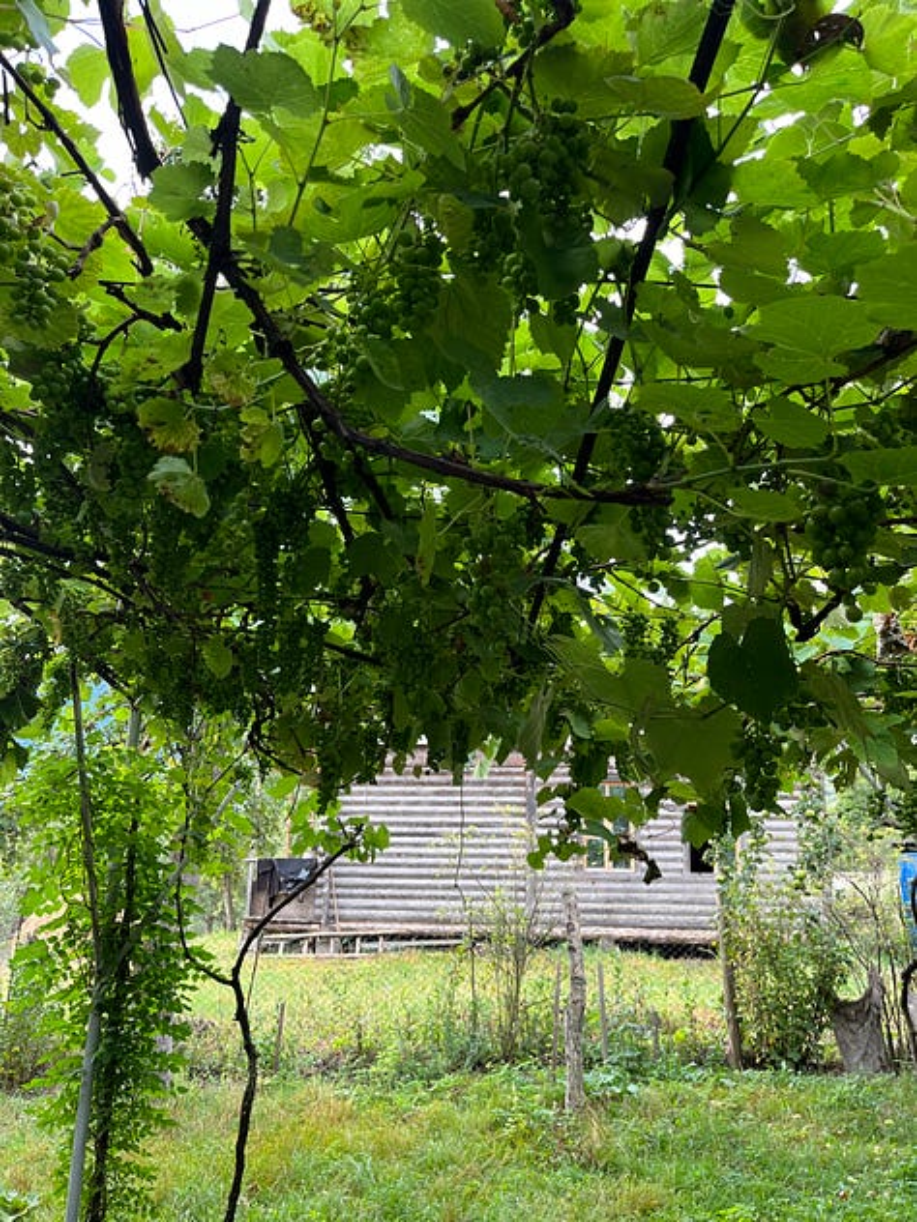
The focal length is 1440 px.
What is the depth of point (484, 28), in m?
1.506
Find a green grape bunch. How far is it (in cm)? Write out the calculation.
Location: (844, 532)
Edge pixels: (844, 484), (844, 592)
Size in the image = 592 - 484 = 108 px
Actual size ≈ 11.7 cm
Distance = focal length · actual size / size in the image = 1440 · 11.7 / 108 = 156.0 cm
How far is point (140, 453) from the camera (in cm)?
170.6
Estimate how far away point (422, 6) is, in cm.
150.3
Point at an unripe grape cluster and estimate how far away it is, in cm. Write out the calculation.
Location: (542, 200)
Edge pixels: (527, 304), (558, 99)
Size in the image = √((558 - 527)² + (304 - 99)²) = 207 px
Actual size ≈ 21.6 cm
Distance = focal length · actual size / size in the image = 1440 · 21.6 / 207 = 150.3 cm
